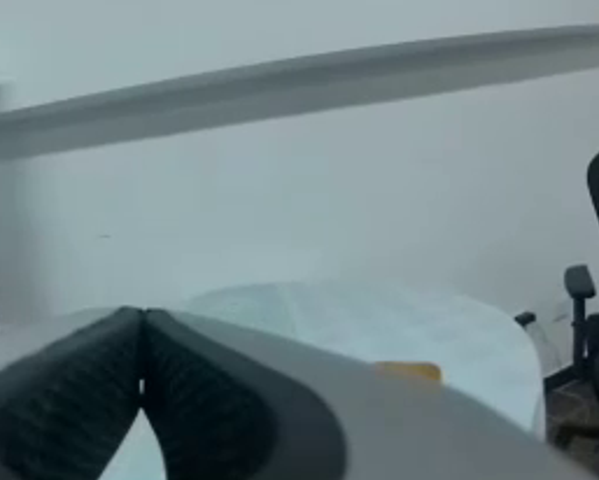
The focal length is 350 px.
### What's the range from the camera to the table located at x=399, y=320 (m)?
The table located at x=399, y=320 sits about 0.86 m away.

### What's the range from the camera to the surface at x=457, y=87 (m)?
The surface at x=457, y=87 sits about 1.41 m away.

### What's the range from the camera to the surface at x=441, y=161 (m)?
The surface at x=441, y=161 sits about 1.41 m away.

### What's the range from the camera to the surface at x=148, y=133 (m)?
The surface at x=148, y=133 sits about 1.16 m away.

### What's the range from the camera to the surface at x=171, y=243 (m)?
The surface at x=171, y=243 sits about 1.23 m away.

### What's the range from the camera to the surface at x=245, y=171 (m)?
The surface at x=245, y=171 sits about 1.25 m away.

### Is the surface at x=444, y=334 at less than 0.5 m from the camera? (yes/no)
no

